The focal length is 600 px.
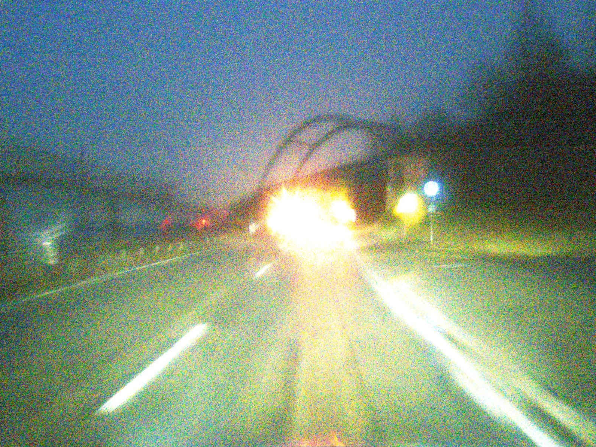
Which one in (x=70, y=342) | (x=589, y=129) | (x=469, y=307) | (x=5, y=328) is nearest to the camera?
(x=70, y=342)

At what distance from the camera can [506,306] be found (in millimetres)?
10172

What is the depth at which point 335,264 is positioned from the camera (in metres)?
26.1

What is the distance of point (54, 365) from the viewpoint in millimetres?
6932

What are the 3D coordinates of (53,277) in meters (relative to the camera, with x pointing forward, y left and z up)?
(15.45, 6.13, -1.29)

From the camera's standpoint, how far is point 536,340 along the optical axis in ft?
24.9

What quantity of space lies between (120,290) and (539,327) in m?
9.28

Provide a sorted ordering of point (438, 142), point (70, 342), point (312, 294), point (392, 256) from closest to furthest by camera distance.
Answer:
point (70, 342)
point (312, 294)
point (438, 142)
point (392, 256)

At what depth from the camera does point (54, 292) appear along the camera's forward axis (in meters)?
13.1

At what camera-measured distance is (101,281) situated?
1569cm

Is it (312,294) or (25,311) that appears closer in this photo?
(25,311)

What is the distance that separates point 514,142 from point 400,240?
8.52 metres

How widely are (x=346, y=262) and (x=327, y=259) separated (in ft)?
2.76

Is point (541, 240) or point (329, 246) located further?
point (329, 246)

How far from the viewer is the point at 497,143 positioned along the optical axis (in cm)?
3937

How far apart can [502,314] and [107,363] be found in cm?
605

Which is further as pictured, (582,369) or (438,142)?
(438,142)

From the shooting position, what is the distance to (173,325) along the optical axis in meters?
9.46

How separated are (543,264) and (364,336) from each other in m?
12.8

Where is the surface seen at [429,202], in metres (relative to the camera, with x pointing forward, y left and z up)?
(27.89, -6.15, 0.93)

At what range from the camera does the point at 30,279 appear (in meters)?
14.4

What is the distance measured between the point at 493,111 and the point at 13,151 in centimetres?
3748

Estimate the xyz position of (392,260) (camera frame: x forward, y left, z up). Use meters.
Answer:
(35.94, -5.68, -2.11)
